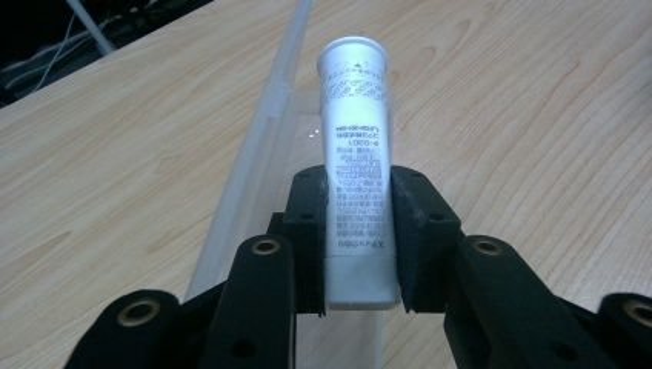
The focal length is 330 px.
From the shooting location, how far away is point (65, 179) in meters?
0.242

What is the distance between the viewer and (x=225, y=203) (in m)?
0.103

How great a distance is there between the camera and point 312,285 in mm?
80

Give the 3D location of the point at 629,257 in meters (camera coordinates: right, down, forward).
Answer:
(0.146, 0.035, 0.159)

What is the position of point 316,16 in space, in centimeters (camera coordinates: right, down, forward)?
(-1.0, -16.6, 32.6)

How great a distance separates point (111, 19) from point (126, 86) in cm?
163.6

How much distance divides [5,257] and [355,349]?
0.225 m

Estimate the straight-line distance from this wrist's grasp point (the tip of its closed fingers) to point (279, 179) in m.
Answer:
0.109

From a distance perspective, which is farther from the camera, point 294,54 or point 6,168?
point 6,168

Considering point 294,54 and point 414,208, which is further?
point 294,54

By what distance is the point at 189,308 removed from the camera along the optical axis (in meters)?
0.066

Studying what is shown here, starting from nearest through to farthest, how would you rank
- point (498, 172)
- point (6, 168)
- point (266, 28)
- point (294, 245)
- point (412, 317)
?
point (294, 245) → point (412, 317) → point (498, 172) → point (6, 168) → point (266, 28)

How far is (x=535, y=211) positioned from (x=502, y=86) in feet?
0.339

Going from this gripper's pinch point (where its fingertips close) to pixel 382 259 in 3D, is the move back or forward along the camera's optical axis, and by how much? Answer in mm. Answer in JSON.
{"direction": "back", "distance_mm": 24}

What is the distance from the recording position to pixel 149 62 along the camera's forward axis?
0.317 metres

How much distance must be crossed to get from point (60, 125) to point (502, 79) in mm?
357

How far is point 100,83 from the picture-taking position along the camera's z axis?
1.012ft

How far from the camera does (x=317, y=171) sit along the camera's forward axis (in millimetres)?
100

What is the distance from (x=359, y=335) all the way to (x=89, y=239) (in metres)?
0.176

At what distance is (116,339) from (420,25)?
0.317 meters

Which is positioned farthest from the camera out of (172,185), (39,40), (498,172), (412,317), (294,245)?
(39,40)

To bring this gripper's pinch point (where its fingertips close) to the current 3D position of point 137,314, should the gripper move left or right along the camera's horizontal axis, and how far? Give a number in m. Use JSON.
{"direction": "left", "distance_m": 0.043}

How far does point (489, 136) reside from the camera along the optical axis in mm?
213

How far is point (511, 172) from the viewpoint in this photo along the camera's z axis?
7.71 inches

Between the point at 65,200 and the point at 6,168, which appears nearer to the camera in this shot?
the point at 65,200

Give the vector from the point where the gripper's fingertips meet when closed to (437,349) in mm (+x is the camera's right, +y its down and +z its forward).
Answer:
(40, 66, 34)

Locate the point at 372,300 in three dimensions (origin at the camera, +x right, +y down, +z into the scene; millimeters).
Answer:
(12, 30, 86)
